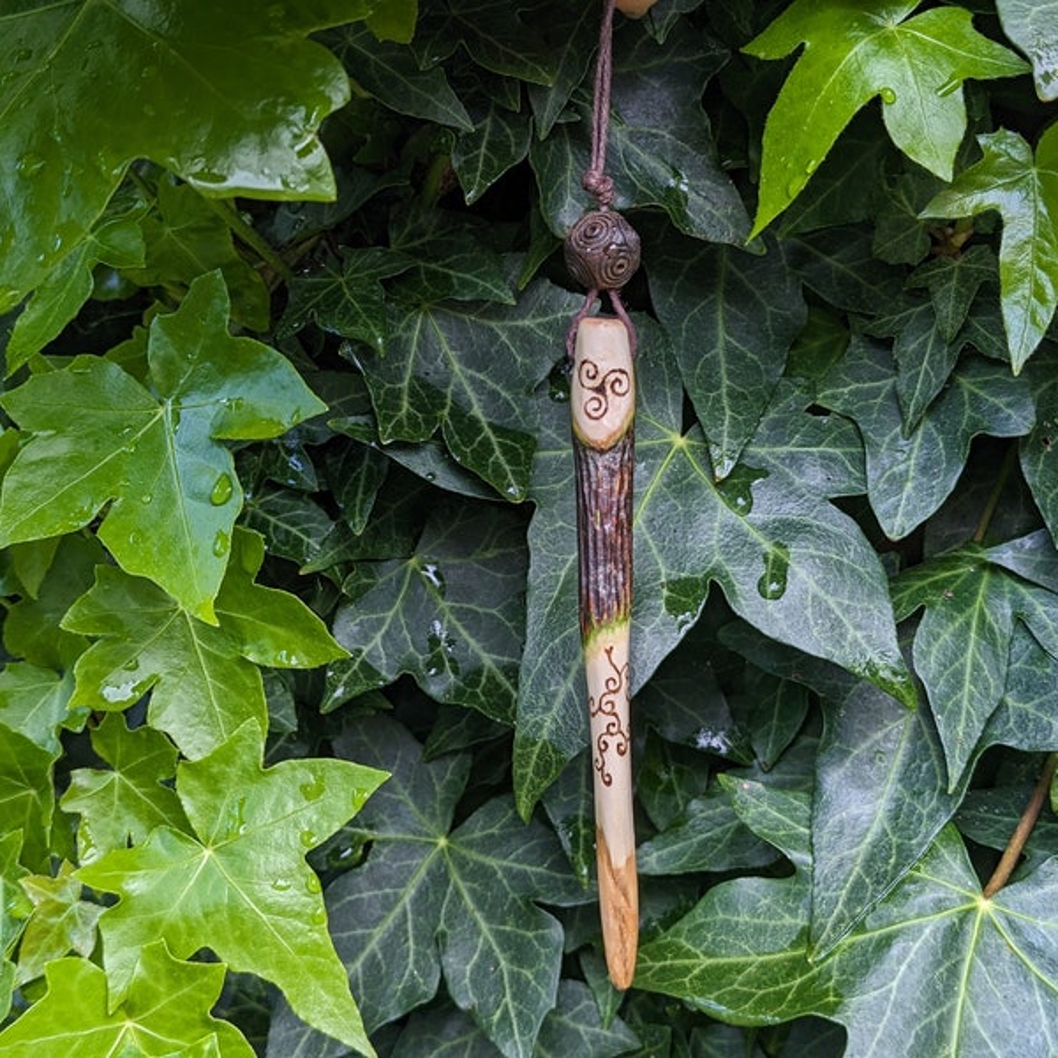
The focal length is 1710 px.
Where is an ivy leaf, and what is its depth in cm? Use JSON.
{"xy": [706, 549], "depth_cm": 35.0}
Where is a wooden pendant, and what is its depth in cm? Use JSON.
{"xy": [607, 614], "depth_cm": 32.7}
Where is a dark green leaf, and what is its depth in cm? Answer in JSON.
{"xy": [725, 334], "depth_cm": 35.8}
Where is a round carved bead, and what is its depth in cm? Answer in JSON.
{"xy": [602, 251], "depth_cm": 31.4}
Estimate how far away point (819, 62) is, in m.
0.314
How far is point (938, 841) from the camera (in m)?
0.356
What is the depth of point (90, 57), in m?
0.307
